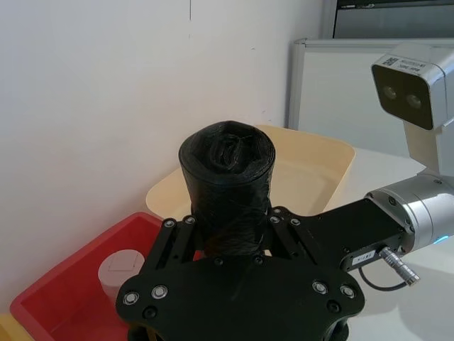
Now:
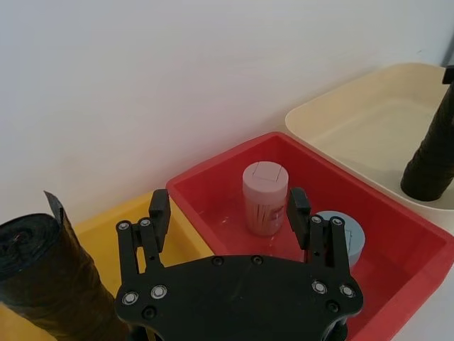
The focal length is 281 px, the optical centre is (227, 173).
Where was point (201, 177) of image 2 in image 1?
[58, 282]
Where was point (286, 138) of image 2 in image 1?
[148, 218]
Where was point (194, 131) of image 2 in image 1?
[45, 233]
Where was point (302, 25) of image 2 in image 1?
[145, 112]
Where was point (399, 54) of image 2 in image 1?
[246, 117]
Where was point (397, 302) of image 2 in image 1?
out of view
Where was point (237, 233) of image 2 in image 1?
[110, 330]
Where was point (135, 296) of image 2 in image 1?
on the gripper
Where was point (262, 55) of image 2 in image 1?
[109, 144]
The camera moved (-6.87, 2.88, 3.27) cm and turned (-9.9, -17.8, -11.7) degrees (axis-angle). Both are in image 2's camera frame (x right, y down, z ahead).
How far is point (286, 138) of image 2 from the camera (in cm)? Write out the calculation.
Match in image 1: (148, 218)
Lens distortion: small
Without the rotation = (148, 218) rotated by (9.9, 17.8, 11.7) degrees = (235, 161)
Parallax in x = 235 − 286 = -51 px
Pixels from centre = 235 − 227 = 8 px
Depth = (focal length × move right − pixels from centre × move ahead) / parallax = (281 × (-6.87) − 8 × 3.27) / (-51) = (-1930.47 − 26.16) / (-51) = -1956.63 / (-51) = 38.4 cm
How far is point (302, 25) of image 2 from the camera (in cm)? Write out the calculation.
Match in image 1: (145, 112)
Lens distortion: small
Without the rotation = (145, 112) rotated by (9.9, 17.8, 11.7) degrees = (251, 55)
Parallax in x = 251 − 302 = -51 px
Pixels from centre = 251 − 227 = 24 px
Depth = (focal length × move right − pixels from centre × move ahead) / parallax = (281 × (-6.87) − 24 × 3.27) / (-51) = (-1930.47 − 78.48) / (-51) = -2008.95 / (-51) = 39.4 cm
